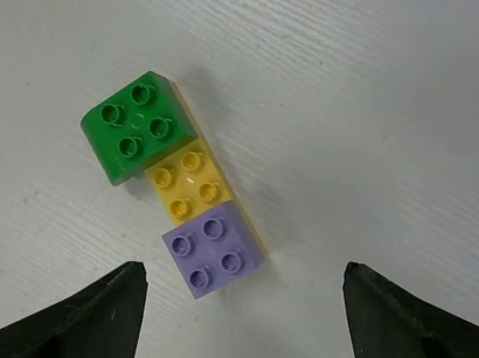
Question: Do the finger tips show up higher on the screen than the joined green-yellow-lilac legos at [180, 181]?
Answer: no

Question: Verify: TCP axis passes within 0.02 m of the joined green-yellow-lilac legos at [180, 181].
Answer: no

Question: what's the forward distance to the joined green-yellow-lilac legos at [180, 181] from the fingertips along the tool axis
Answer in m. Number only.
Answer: 0.068

